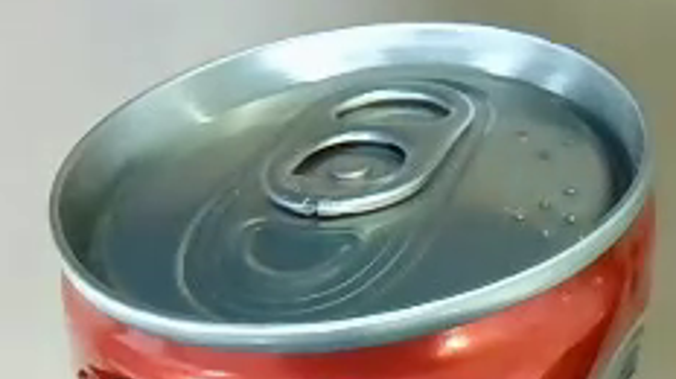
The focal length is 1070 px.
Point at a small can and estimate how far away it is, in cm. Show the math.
Location: (356, 249)
Endpoints: (77, 364), (633, 364)
Size in pixels = 633 − 77 = 556 px
Actual size ≈ 5.4 cm
Depth = focal length × actual size / size in pixels = 1070 × 5.4 / 556 = 10.4 cm
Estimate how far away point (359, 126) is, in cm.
11.4
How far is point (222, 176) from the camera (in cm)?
11.1
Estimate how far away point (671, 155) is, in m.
0.17
